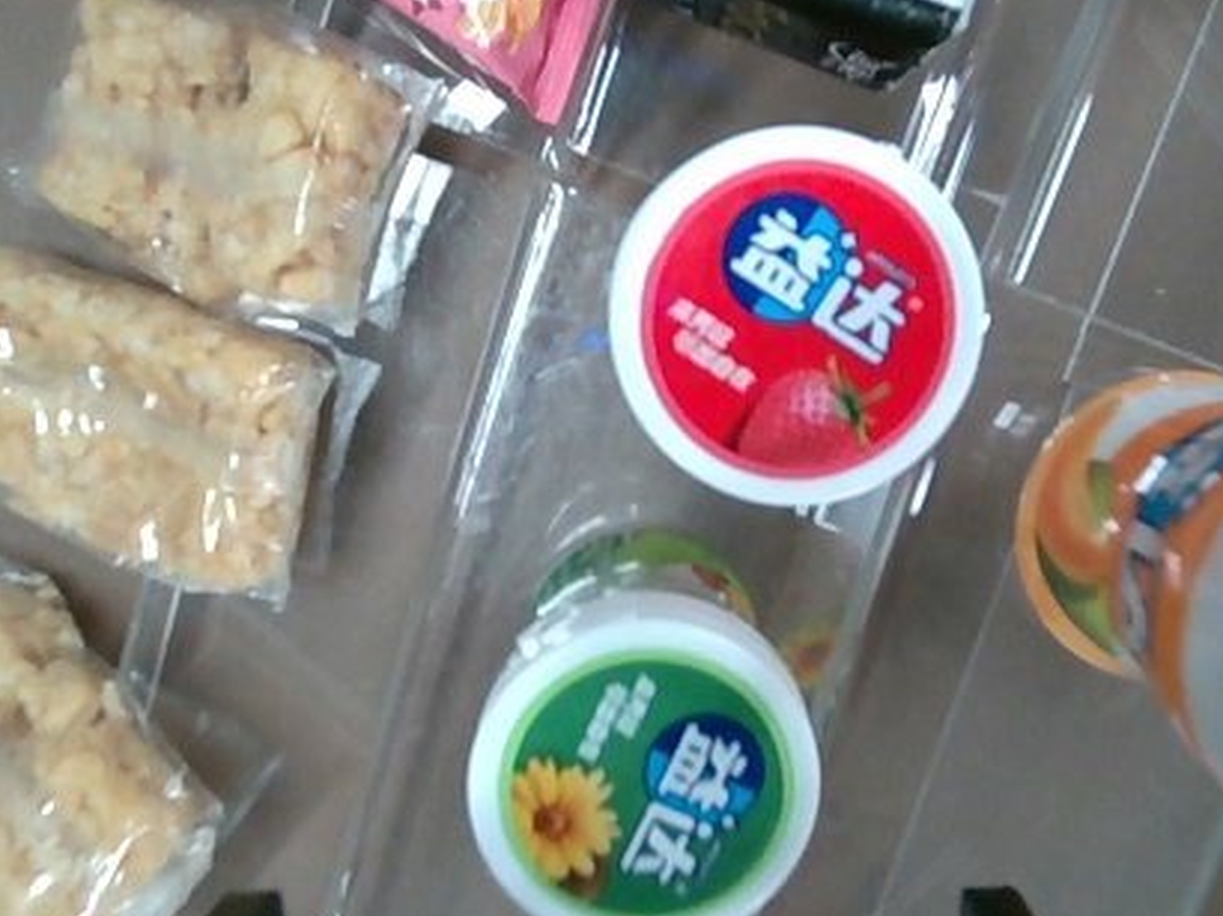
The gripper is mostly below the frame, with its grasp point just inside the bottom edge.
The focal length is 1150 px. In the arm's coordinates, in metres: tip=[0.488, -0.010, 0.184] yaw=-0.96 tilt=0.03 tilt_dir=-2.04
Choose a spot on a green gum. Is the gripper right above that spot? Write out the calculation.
Green gum: at (642, 774)
Spot straight below the gripper: (640, 827)
Offset right in the picture ~ 0.000 m
Offset up in the picture ~ 0.009 m
Picture right, in the arm's axes = (cos(yaw), sin(yaw)) = (cos(-0.96), sin(-0.96)) = (0.574, -0.819)
Picture up, in the arm's axes = (-sin(yaw), cos(yaw)) = (0.819, 0.574)
Move = offset right * picture right + offset up * picture up = 0.000 * (0.574, -0.819) + 0.009 * (0.819, 0.574) = (0.007, 0.005) m
Target = tip + move = (0.488, -0.010) + (0.007, 0.005) = (0.495, -0.005) m
Length of the move = sqrt(0.007**2 + 0.005**2) = 0.009 m
Lined up (within 0.02 m)? 0.009 < 0.02, so yes
